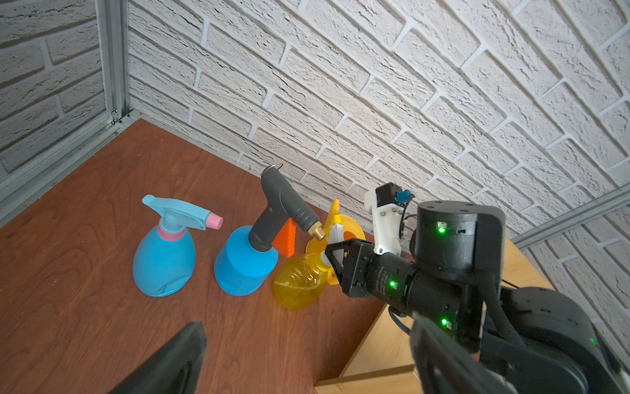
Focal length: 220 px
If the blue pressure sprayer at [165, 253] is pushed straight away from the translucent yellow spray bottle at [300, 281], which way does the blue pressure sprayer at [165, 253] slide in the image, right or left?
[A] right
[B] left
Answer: B
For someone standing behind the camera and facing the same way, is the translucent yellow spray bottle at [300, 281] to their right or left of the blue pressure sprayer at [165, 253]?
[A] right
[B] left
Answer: A
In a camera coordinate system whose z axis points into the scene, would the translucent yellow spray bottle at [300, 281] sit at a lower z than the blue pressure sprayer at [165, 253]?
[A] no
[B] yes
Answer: A
